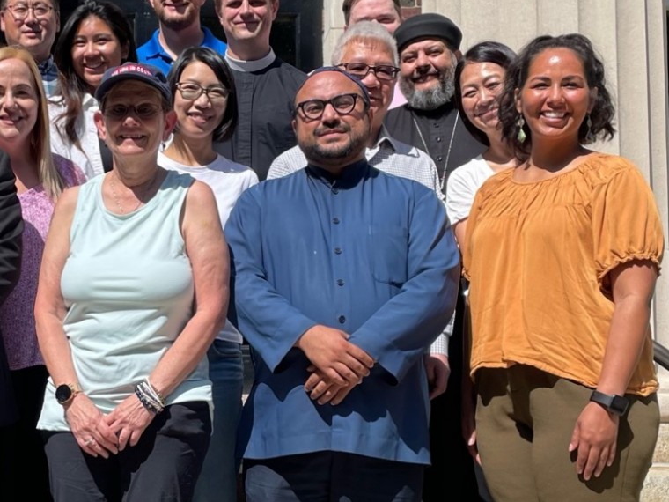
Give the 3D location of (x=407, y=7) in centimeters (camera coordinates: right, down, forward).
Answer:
(42, -143, 804)

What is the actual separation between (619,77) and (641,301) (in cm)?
344

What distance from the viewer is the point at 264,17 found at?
207 inches

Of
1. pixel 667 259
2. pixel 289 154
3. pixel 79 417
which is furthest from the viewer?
pixel 667 259

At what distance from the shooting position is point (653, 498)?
5713 millimetres

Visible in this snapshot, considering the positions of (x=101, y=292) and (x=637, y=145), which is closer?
(x=101, y=292)

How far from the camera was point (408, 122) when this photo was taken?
5.02 metres

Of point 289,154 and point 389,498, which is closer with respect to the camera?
point 389,498

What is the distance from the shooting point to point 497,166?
470 cm

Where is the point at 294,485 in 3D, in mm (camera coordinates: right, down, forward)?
(-117, 672, 3885)

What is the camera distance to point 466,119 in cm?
488

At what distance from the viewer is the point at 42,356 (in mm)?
3945

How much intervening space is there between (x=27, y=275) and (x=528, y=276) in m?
1.50

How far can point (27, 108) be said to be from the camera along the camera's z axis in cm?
418

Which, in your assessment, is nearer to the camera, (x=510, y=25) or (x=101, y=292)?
(x=101, y=292)

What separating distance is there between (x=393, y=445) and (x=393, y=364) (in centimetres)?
23

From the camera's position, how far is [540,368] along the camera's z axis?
152 inches

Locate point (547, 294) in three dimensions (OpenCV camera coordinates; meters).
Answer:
(0.58, 0.12, 3.88)

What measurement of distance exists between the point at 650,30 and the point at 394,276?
3.66m

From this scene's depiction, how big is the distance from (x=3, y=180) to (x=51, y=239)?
0.22 metres

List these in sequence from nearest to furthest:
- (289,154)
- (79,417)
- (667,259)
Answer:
1. (79,417)
2. (289,154)
3. (667,259)

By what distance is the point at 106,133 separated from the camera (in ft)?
13.0

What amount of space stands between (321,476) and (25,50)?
1642 mm
